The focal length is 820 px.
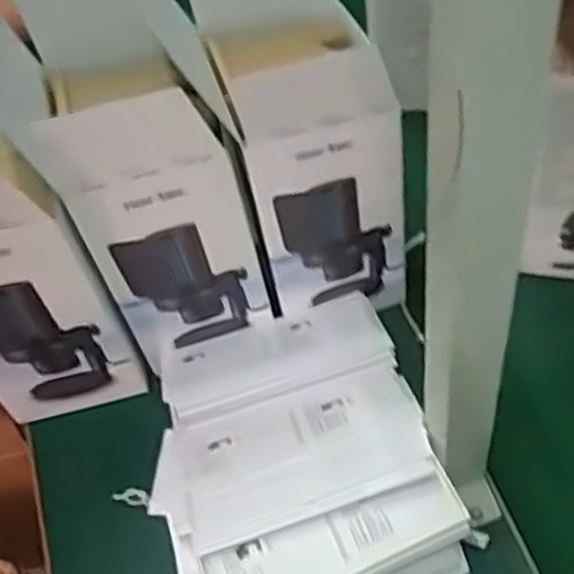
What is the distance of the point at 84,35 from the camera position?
0.653 m

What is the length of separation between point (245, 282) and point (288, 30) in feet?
0.691

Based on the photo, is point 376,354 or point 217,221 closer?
point 217,221

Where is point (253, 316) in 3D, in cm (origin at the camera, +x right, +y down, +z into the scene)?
(-2.8, 2.6, 71.2)

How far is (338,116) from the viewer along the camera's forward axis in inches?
22.04

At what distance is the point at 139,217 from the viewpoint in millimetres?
590

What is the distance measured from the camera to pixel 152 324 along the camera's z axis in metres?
0.687

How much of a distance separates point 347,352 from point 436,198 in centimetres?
26.6

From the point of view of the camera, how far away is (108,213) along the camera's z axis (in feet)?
1.905

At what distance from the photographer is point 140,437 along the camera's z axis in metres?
0.706

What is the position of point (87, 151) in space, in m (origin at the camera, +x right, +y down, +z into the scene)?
(-0.123, -0.084, 0.531)

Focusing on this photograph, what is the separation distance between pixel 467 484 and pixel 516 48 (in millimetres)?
393

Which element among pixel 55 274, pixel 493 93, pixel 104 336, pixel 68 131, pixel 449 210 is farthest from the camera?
pixel 104 336

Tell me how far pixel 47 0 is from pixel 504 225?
1.252ft

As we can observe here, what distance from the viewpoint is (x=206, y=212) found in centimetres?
60.2

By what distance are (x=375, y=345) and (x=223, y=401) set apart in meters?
0.133

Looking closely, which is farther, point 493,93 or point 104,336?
point 104,336

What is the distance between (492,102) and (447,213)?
8.4cm

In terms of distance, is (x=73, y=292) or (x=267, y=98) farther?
(x=73, y=292)

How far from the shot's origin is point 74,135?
20.38 inches

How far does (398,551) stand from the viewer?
22.44 inches

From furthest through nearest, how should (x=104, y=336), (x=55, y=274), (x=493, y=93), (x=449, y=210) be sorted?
(x=104, y=336) > (x=55, y=274) > (x=449, y=210) > (x=493, y=93)

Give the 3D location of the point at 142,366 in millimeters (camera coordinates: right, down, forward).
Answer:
(-123, 69, 721)
